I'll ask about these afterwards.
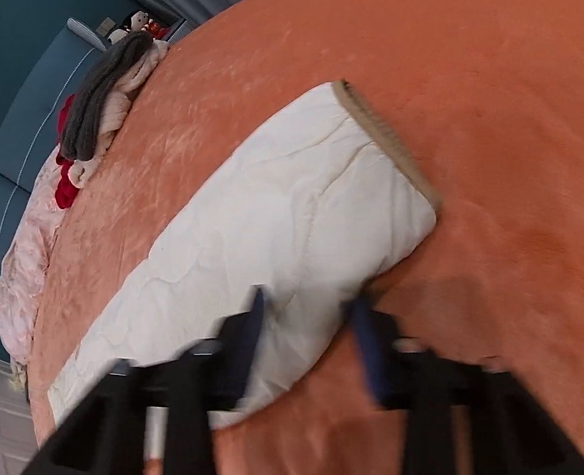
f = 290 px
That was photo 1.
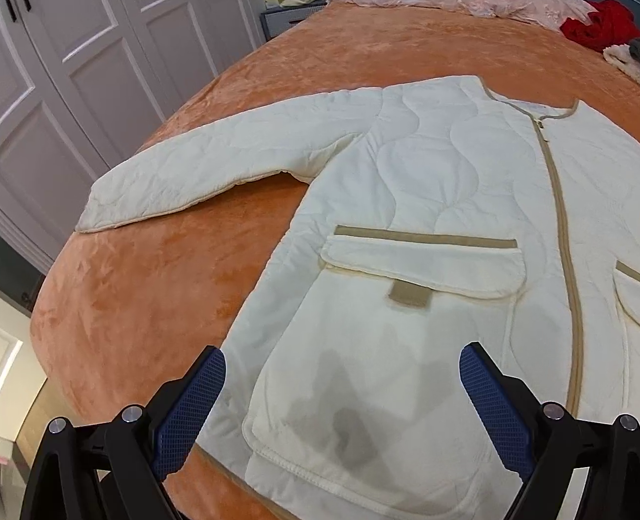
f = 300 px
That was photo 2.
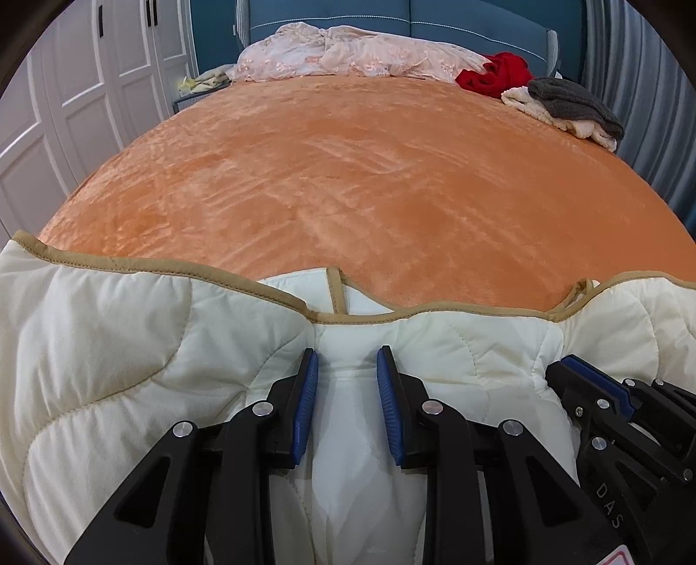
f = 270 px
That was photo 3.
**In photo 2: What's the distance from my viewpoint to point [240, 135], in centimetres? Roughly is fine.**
37 cm

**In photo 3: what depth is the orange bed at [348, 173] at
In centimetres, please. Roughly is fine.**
23 cm

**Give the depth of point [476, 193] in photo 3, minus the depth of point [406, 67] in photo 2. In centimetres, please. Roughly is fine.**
-26 cm

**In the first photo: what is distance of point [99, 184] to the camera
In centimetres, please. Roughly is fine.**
59 cm

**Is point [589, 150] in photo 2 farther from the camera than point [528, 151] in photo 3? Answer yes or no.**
no

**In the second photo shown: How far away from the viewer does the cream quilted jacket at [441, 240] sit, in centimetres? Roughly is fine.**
23 cm

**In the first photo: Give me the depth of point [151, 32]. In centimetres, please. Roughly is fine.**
134 cm

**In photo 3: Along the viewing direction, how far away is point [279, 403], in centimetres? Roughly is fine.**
8 cm

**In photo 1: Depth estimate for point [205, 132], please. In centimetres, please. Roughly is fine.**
27 cm

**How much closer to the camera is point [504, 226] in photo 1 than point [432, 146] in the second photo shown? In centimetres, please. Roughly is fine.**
21 cm

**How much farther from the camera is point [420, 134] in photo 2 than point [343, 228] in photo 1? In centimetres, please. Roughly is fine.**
20 cm

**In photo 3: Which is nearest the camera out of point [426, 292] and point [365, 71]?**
point [426, 292]

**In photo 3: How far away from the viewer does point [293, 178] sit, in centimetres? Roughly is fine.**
23 cm

